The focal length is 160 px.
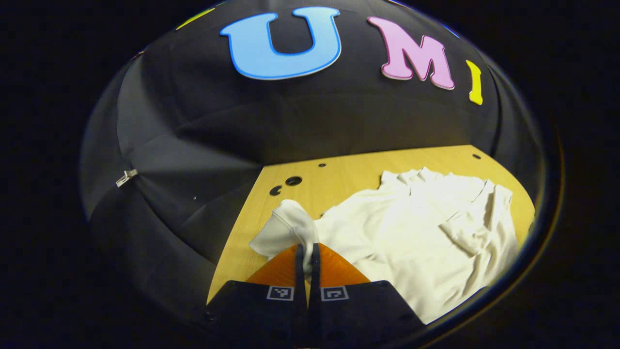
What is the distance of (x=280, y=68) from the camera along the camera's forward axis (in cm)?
30.7

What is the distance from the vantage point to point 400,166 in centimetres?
46.1

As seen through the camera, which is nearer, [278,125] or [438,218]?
[438,218]

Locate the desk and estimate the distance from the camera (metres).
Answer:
(348,169), 0.507 metres

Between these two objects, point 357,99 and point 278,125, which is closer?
point 357,99

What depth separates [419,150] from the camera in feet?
1.748

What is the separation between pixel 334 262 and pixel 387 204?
27.4 cm

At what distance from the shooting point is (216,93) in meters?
0.334

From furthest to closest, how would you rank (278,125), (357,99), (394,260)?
(278,125), (357,99), (394,260)

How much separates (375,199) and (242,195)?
49.9 cm

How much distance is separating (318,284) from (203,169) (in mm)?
581

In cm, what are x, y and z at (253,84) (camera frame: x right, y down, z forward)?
(-15.6, -29.5, 33.8)

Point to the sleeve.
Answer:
(286, 228)

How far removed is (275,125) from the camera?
1.491 feet

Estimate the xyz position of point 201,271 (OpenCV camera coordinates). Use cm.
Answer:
(-41.7, 41.2, 37.9)

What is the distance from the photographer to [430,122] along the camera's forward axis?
1.418 ft

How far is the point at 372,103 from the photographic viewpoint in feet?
1.322

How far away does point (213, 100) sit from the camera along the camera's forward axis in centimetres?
34.7

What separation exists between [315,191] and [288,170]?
0.179m
